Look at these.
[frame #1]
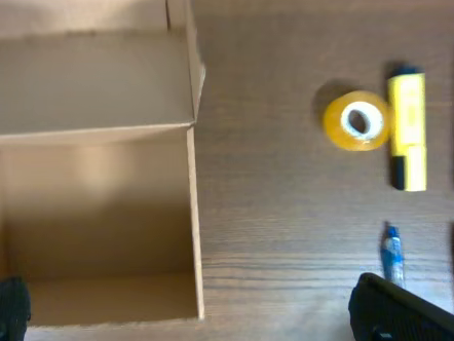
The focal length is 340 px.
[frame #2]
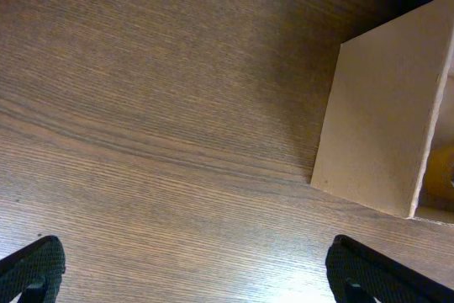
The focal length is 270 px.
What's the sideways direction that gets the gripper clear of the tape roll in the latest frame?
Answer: Left.
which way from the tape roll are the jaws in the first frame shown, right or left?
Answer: Left.
